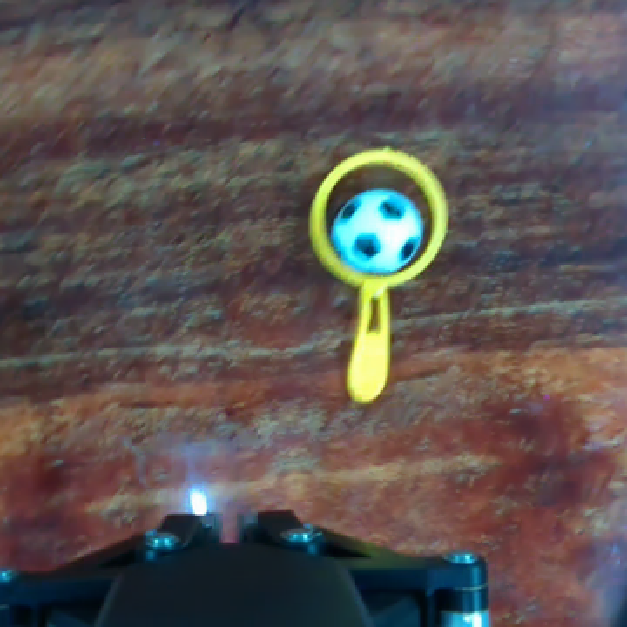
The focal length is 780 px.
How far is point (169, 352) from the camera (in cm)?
34.8
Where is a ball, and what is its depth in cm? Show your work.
Position in the image: (378, 223)
Opposite edges: (331, 232), (422, 232)
Size in the image = 422 - 331 = 91 px
Physical size: about 3.9 cm
Distance from the camera = focal length * physical size / size in the image = 780 * 3.9 / 91 = 33.4 cm
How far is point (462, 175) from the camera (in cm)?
35.0
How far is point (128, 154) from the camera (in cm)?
33.9
